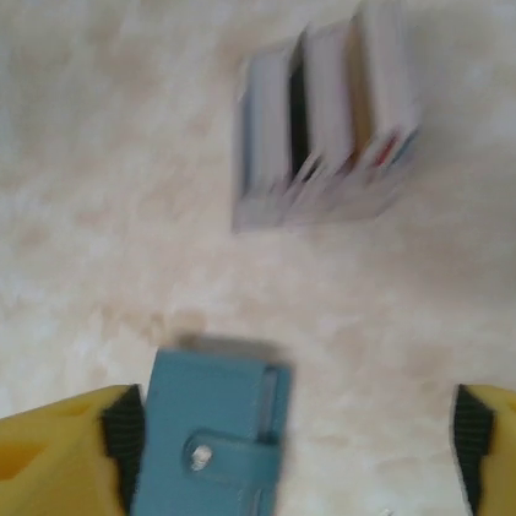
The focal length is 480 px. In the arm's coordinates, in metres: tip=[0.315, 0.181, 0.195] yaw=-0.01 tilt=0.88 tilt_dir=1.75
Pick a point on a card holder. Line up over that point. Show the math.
Card holder: pixel (216, 408)
Where the gripper would land: (374, 424)
Error right in the image ≈ -0.082 m
Error up in the image ≈ 0.009 m
Image right, in the arm's axes = (cos(yaw), sin(yaw)) = (cos(-0.01), sin(-0.01)) = (1.000, -0.010)
Image up, in the arm's axes = (-sin(yaw), cos(yaw)) = (0.010, 1.000)
Move = error right × image right + error up × image up = -0.082 × (1.000, -0.010) + 0.009 × (0.010, 1.000) = (-0.082, 0.010) m
New position = tip + move = (0.315, 0.181) + (-0.082, 0.010) = (0.233, 0.191) m
Distance to move = √((-0.082)² + 0.010²) = 0.083 m
Lined up to begin with (within 0.02 m)? 0.083 ≥ 0.02, so no
